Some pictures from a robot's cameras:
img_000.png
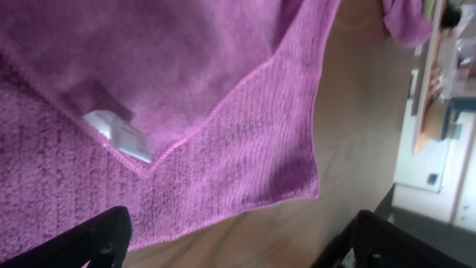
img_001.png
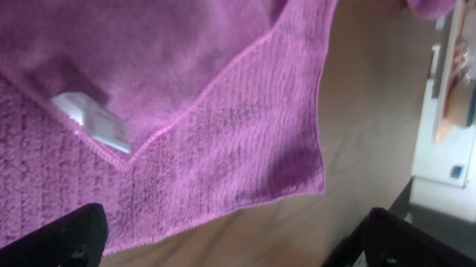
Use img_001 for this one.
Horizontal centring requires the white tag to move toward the right.
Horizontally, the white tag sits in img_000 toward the left.
